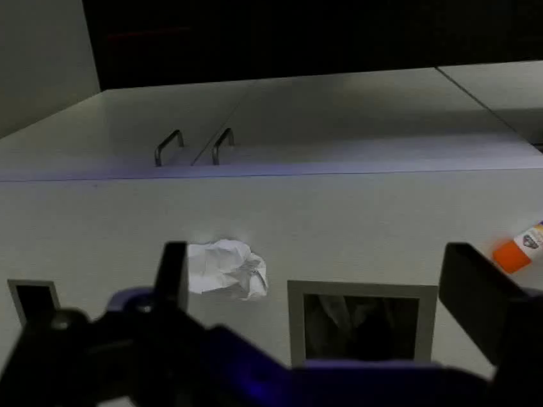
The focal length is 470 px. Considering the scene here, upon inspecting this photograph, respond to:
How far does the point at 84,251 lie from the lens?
0.572 metres

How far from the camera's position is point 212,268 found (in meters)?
0.528

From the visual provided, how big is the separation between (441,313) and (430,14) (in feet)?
3.320

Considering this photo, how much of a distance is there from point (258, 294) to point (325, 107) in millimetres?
480

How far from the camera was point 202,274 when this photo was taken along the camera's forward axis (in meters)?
0.530

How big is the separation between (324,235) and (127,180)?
0.760 feet

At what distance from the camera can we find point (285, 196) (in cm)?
51.5

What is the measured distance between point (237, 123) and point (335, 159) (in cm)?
26.4

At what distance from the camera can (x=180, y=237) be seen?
0.549 m

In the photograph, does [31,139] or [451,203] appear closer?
[451,203]

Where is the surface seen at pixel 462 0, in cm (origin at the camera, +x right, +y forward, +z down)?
(49.6, 129.3, -53.3)

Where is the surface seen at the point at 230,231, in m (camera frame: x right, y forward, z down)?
(-0.047, 0.540, 0.033)

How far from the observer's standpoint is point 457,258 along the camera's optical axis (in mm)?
156

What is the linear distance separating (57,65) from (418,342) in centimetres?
101.1

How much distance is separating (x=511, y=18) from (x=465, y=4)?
122 mm

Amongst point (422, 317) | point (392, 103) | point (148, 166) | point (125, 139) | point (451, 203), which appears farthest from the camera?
point (392, 103)

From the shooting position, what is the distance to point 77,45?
121.9 centimetres

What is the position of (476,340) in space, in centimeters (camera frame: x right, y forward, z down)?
(6.0, 14.6, 4.0)

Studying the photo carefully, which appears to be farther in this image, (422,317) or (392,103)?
(392,103)

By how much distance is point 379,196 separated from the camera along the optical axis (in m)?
0.504

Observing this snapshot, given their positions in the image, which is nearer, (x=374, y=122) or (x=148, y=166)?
(x=148, y=166)

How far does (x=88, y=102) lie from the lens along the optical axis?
117.7 centimetres

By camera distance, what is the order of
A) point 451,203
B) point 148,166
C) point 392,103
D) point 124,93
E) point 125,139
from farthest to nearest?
point 124,93 > point 392,103 > point 125,139 > point 148,166 > point 451,203
